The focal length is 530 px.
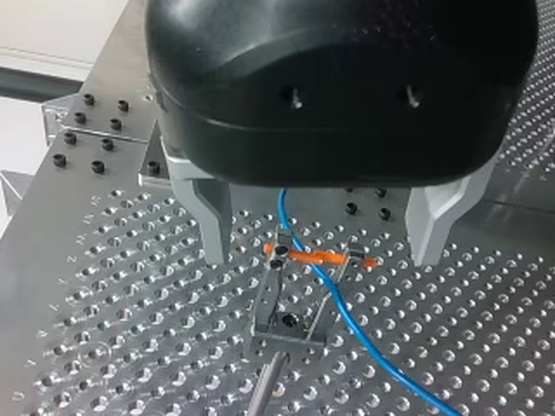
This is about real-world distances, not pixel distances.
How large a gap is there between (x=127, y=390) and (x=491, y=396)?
23.3 centimetres

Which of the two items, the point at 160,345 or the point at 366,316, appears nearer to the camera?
the point at 160,345

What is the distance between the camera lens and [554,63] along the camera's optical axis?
78.3 centimetres

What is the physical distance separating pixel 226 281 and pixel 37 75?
13.21 inches

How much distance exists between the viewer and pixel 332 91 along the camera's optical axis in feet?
0.255

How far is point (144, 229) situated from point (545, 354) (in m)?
0.307

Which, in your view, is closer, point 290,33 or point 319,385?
point 290,33

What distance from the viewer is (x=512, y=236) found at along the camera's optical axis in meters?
0.471

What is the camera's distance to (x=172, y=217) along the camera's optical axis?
1.329ft

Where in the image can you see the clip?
[309, 257]

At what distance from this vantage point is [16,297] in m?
0.329

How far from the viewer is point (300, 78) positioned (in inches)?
3.00

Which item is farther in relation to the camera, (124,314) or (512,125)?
(512,125)

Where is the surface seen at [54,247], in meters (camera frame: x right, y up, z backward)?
(-0.152, -0.027, -0.363)

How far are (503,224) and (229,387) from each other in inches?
11.97

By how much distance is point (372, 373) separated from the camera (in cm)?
34.1

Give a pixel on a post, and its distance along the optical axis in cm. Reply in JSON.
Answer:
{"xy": [267, 382], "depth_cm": 22.9}

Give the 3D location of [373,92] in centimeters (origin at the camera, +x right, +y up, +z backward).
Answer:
(1.4, 1.7, -7.8)

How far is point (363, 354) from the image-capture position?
0.348 meters
